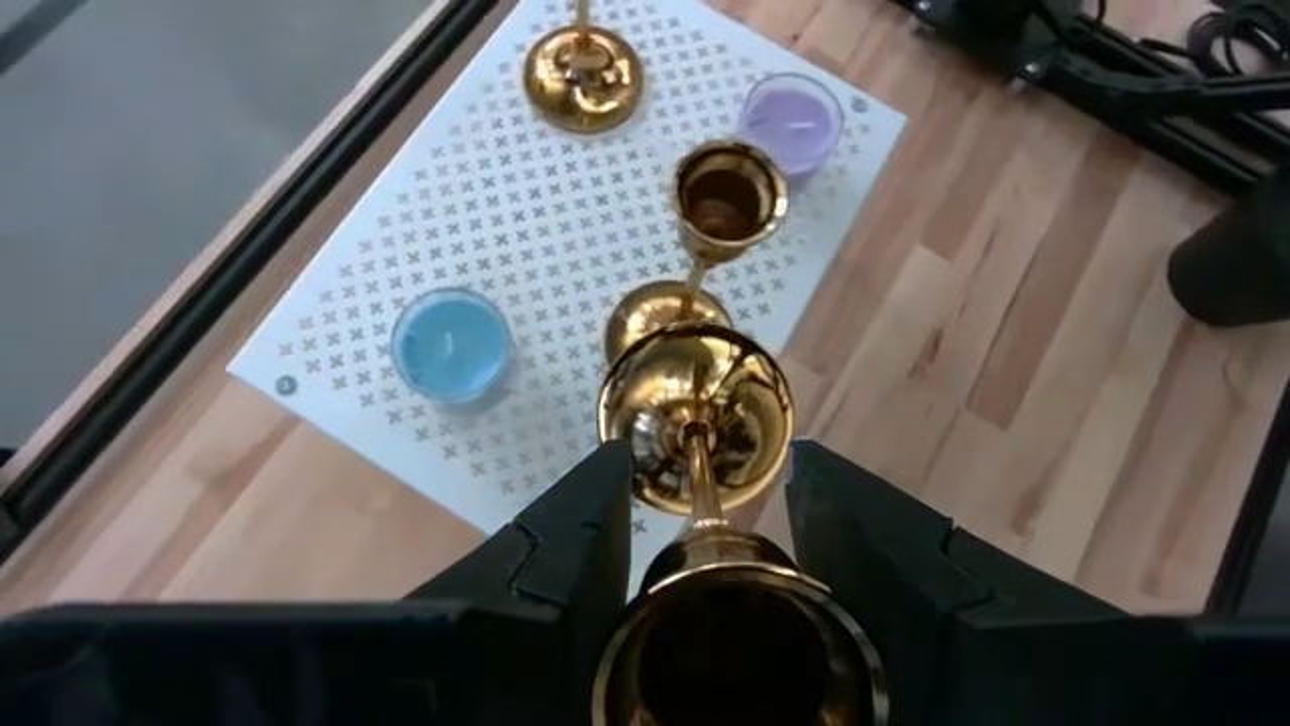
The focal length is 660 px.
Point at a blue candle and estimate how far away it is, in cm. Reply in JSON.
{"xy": [450, 345], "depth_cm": 28.9}
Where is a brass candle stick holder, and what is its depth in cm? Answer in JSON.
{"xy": [585, 71], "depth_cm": 35.8}
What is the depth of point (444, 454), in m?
0.313
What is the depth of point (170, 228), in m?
1.391
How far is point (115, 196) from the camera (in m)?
1.399
